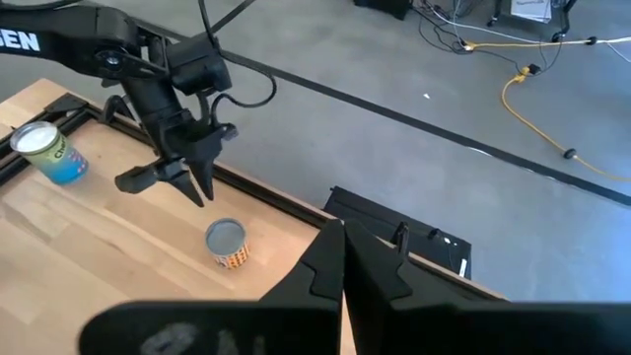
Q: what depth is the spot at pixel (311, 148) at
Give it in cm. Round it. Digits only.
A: 178
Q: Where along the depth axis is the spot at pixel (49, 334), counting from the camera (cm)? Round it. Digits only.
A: 46
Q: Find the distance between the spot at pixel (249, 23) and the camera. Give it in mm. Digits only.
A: 2473
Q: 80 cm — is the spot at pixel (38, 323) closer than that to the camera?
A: Yes
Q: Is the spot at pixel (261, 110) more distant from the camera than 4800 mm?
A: No
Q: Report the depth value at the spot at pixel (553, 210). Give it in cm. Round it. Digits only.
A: 164
